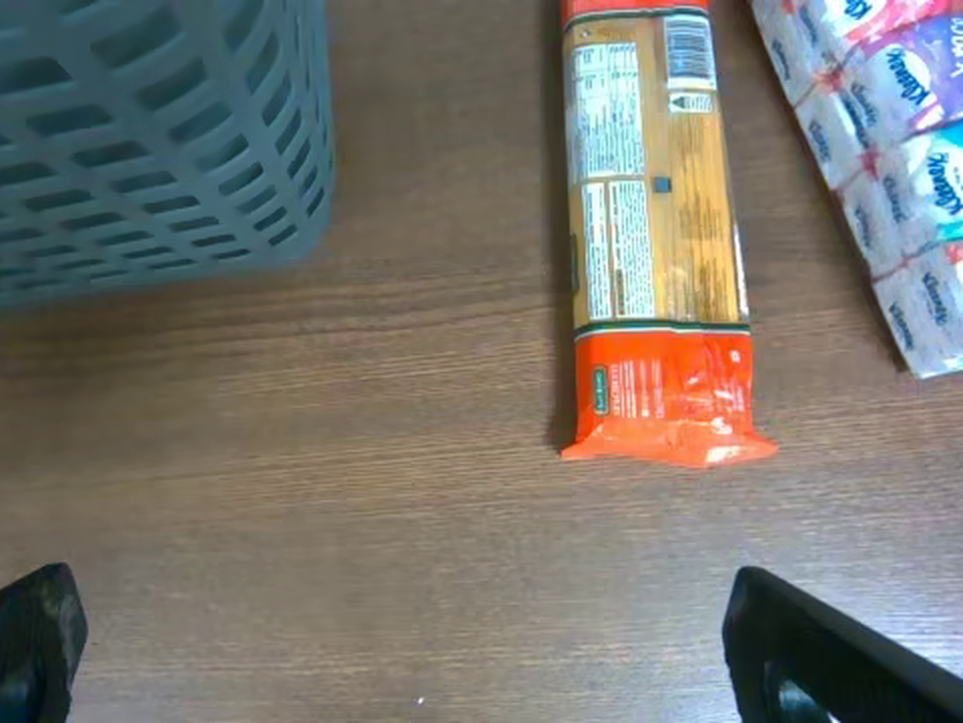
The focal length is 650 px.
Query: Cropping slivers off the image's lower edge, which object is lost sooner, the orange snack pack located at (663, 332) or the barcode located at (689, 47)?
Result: the orange snack pack
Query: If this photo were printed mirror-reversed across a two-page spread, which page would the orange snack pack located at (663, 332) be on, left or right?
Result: left
